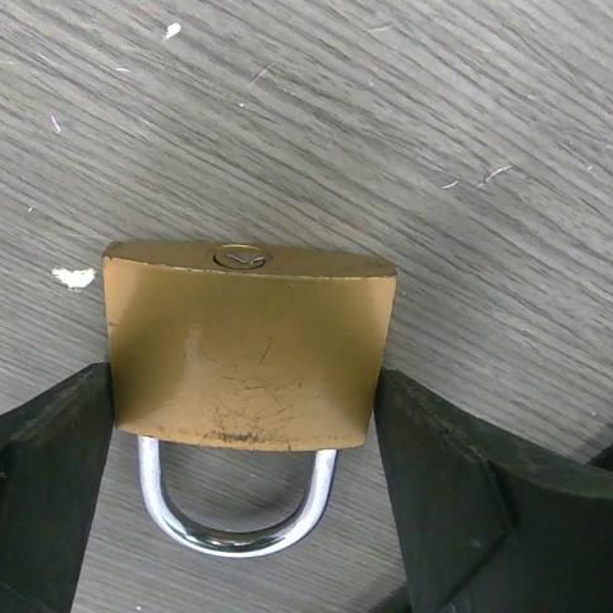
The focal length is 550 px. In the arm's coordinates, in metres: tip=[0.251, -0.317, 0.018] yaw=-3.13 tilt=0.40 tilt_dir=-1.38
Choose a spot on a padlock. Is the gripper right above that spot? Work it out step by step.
Padlock: at (247, 325)
Going straight down, the gripper lands at: (241, 376)
Gap right in the image: about 0.003 m
Gap up in the image: about 0.024 m
Image right, in the arm's axes = (cos(yaw), sin(yaw)) = (cos(-3.13), sin(-3.13)) = (-1.000, -0.012)
Image up, in the arm's axes = (-sin(yaw), cos(yaw)) = (0.012, -1.000)
Move = gap right * image right + gap up * image up = 0.003 * (-1.000, -0.012) + 0.024 * (0.012, -1.000) = (-0.003, -0.024) m
New position = tip + move = (0.251, -0.317) + (-0.003, -0.024) = (0.248, -0.341) m
Distance to move = sqrt((-0.003)^2 + (-0.024)^2) = 0.024 m
Lined up (within 0.02 m)? 0.024 >= 0.02, so no
